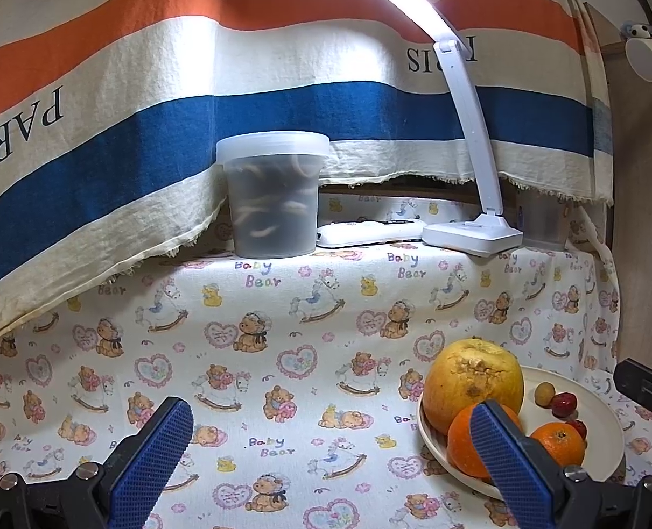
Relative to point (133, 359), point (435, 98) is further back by 12.4 centimetres.
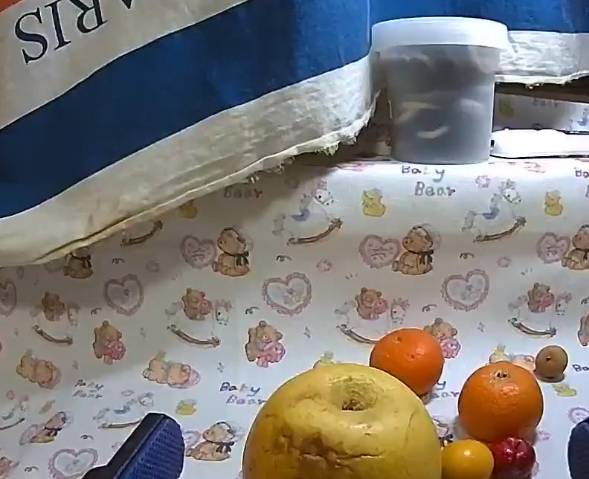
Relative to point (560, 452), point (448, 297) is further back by 11.6 centimetres.
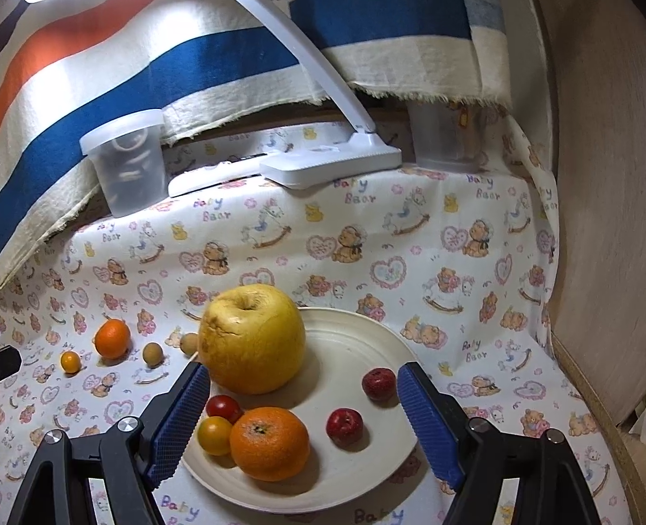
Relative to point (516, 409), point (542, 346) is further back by 6.4 centimetres.
